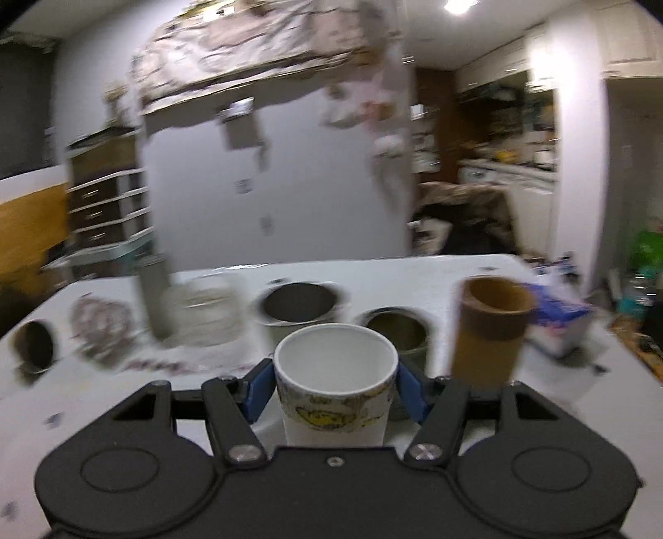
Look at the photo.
The range from the camera to pixel (117, 357) is 352 millimetres.
The straight-line distance between pixel (186, 226) and pixel (463, 67) is 2965 millimetres.
The camera's distance to pixel (316, 208) is greater than its distance to pixel (584, 367) by 898 millimetres.
Between pixel (316, 208) and pixel (117, 357), the distance is 948 millimetres.
Weighing pixel (387, 158) against pixel (463, 67) for camera distance, the nearer is pixel (387, 158).
The actual distance between pixel (387, 158) and pixel (322, 254) is close to 463 millimetres.
Relative to the camera, pixel (186, 226) sits at a depth of 1190 millimetres.
From the lens, pixel (322, 254) is about 1249 millimetres away.
